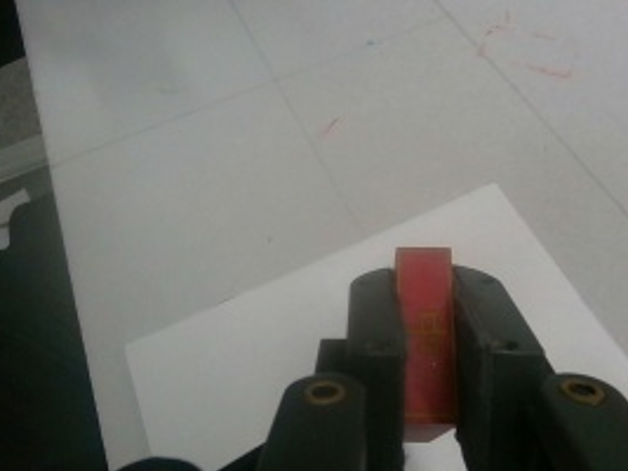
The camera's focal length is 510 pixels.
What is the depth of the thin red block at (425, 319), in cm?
10.4
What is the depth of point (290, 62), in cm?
24.0
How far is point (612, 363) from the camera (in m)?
0.163
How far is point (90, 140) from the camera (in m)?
0.225
